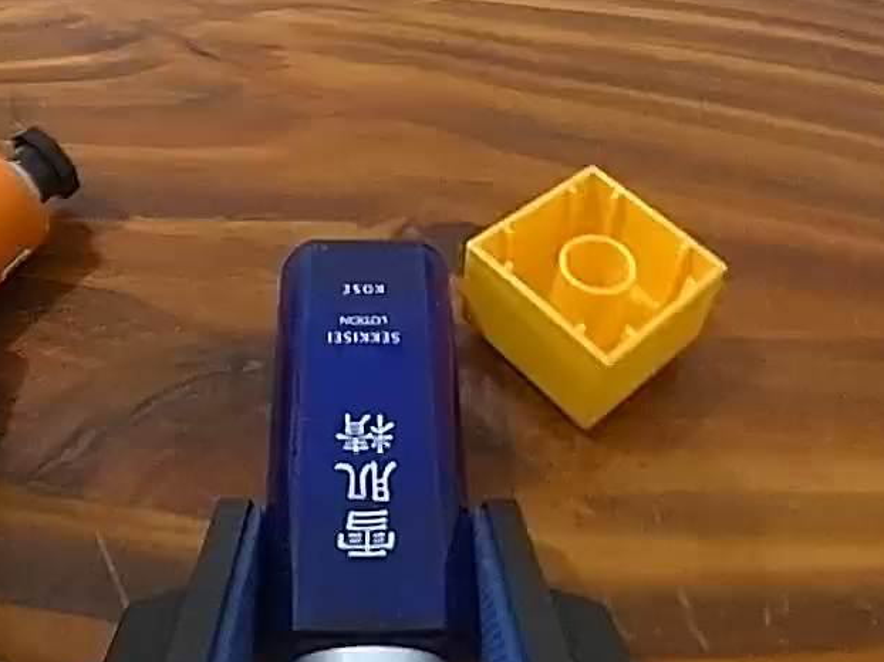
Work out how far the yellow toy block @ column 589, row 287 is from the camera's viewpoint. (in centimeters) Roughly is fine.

13 centimeters.

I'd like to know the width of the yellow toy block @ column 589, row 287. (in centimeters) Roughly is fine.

3 centimeters.

